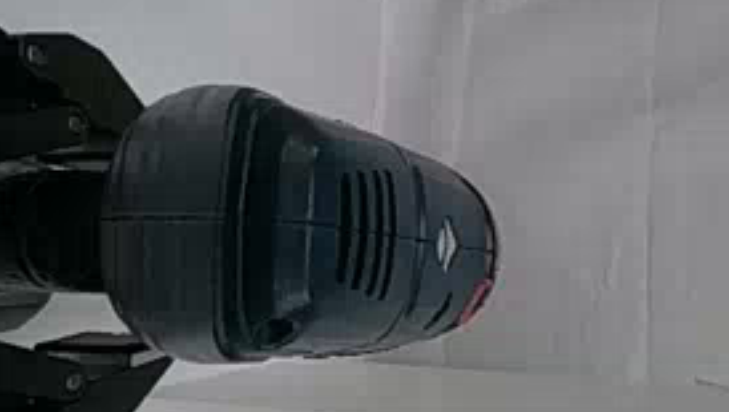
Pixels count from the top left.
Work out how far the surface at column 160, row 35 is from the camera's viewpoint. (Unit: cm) 32.6
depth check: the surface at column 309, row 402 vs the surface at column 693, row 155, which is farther surface at column 693, row 155
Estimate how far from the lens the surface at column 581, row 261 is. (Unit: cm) 78.6
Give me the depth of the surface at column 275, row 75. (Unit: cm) 48.6
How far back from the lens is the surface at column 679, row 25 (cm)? 83.5
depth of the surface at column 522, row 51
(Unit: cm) 87.1
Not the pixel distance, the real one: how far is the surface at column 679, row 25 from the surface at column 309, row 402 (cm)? 82.6
